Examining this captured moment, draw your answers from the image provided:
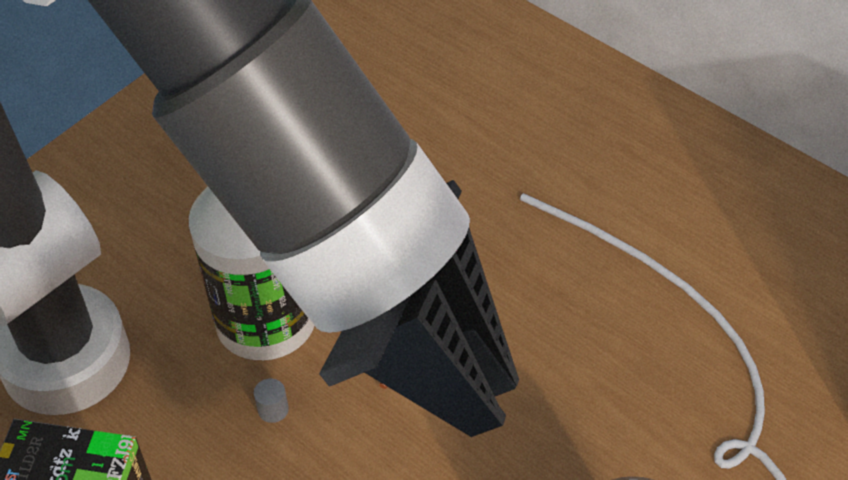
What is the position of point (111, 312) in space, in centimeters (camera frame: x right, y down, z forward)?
(-19.4, 4.5, 91.0)

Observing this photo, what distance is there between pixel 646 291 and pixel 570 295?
1.93 inches

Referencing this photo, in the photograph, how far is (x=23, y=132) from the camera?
6.200ft

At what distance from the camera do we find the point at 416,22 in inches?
43.85

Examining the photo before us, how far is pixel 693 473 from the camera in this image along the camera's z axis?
0.862 meters

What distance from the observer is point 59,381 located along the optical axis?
2.886 feet

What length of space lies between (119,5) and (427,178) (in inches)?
4.17

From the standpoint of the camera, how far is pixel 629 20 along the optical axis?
1056 mm

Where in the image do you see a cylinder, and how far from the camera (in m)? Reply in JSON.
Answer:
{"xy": [271, 400], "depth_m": 0.882}

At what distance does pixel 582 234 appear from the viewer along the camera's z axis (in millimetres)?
978

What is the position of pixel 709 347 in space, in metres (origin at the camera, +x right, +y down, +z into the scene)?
(0.179, 0.067, 0.918)

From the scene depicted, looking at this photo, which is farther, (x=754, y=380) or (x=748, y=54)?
(x=748, y=54)

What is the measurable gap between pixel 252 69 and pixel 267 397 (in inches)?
19.20

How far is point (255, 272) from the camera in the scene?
85.5 centimetres

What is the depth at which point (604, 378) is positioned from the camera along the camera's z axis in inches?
35.68

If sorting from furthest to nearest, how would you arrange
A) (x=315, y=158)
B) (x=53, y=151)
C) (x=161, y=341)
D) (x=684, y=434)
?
(x=53, y=151) > (x=161, y=341) > (x=684, y=434) > (x=315, y=158)

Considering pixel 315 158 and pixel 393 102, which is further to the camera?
pixel 393 102

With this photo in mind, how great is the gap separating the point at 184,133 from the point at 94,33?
1633mm
